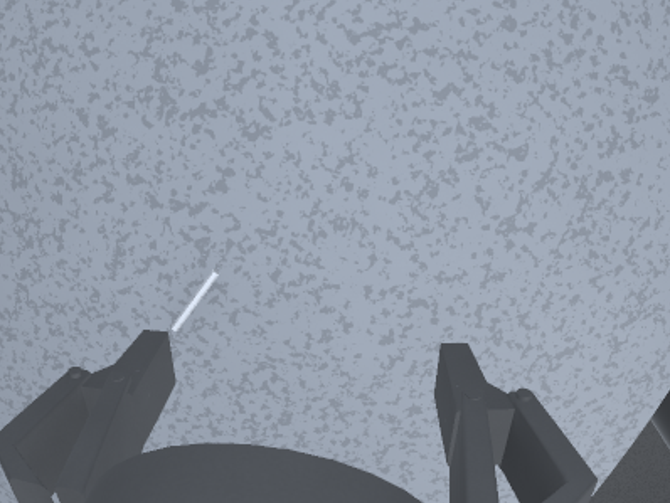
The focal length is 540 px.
**Question:** Need depth of pixel (x=569, y=46) from the camera. Tell me briefly.
**Answer:** 17.1 centimetres from the camera.

**Question:** Need depth of pixel (x=273, y=150) from the camera. Tell me briefly.
**Answer:** 19.0 centimetres from the camera.

**Question:** Need depth of pixel (x=465, y=332) from the camera. Tell me briefly.
**Answer:** 21.5 centimetres from the camera.

